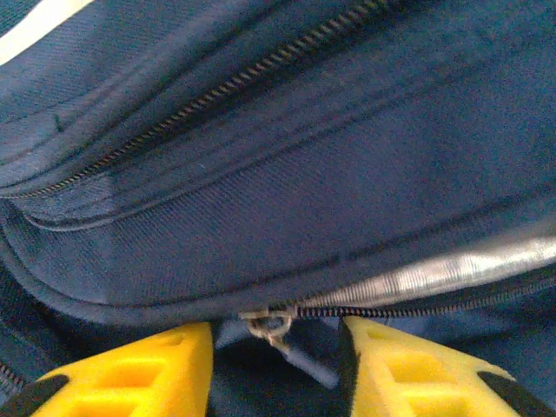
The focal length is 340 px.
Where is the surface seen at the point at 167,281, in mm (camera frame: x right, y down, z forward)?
(-27, 19, 88)

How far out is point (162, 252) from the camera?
3.51 inches

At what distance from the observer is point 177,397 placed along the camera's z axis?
0.062m

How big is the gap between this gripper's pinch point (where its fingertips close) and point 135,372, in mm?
37

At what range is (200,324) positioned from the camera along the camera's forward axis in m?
0.086

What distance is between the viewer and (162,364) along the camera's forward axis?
0.070 m

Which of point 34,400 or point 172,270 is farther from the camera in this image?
point 172,270

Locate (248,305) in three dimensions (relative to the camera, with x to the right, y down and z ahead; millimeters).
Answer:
(-6, 23, 81)

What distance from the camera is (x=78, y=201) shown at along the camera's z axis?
94 mm

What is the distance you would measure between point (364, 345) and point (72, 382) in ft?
0.189

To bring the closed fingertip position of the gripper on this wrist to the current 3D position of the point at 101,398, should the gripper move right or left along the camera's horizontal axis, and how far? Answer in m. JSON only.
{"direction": "left", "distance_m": 0.032}

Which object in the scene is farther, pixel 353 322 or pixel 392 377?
pixel 353 322

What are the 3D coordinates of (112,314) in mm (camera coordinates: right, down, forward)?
(-42, 28, 89)

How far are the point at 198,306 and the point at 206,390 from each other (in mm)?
20

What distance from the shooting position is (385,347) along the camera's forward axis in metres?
0.072

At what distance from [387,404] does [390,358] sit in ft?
0.052

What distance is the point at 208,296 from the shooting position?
0.085m

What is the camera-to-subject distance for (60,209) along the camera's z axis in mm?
96

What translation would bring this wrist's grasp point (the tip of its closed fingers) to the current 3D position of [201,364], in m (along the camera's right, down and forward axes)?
(-0.018, 0.000, -0.016)

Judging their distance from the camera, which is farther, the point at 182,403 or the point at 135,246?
the point at 135,246

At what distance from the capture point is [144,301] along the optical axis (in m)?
0.088

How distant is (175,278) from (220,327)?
0.021 m
